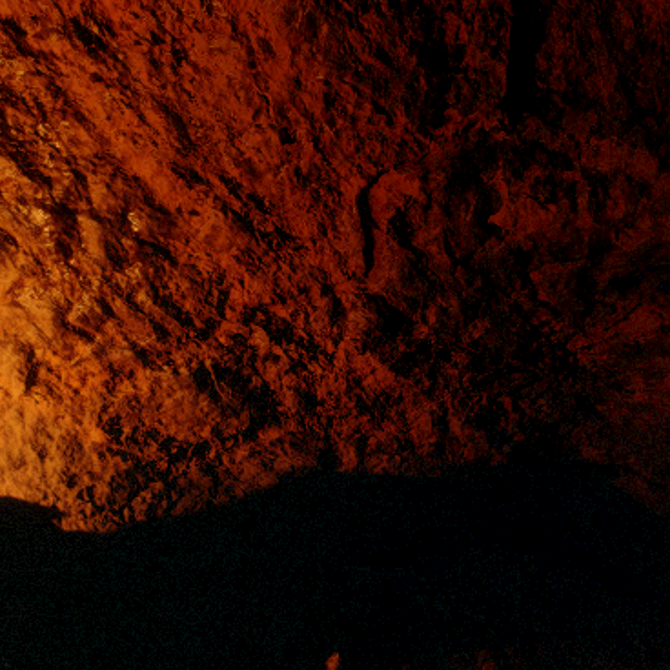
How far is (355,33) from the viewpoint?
4.83 feet

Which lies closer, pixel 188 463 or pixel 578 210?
pixel 578 210

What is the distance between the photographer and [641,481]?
2.43 m

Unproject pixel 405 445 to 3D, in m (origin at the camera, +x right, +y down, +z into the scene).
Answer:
(0.31, 0.47, 2.48)

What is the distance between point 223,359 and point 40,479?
0.99m

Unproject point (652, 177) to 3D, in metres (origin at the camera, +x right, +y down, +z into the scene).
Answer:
(0.87, -0.43, 1.51)

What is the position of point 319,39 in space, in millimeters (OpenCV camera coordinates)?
(-33, -757, 1514)

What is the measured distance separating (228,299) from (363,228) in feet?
2.06

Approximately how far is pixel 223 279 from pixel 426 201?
83cm

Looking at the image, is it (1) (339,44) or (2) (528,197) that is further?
(2) (528,197)

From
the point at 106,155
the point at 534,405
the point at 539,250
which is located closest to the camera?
the point at 539,250

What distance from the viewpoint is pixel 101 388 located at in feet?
8.14

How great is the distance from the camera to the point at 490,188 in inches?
68.1

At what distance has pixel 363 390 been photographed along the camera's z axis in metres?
2.38

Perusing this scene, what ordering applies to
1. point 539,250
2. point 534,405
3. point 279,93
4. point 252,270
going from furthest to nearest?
point 534,405 > point 252,270 > point 539,250 > point 279,93

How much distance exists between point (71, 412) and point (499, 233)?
1871 mm

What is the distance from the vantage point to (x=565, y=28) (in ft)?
4.50

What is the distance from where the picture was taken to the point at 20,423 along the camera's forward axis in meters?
2.58

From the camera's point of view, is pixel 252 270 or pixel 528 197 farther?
pixel 252 270

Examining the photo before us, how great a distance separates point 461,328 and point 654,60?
1050 mm

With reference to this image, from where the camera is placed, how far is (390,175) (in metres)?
1.74

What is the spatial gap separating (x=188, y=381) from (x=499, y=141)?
1.52 meters

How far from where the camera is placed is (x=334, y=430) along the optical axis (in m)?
2.51
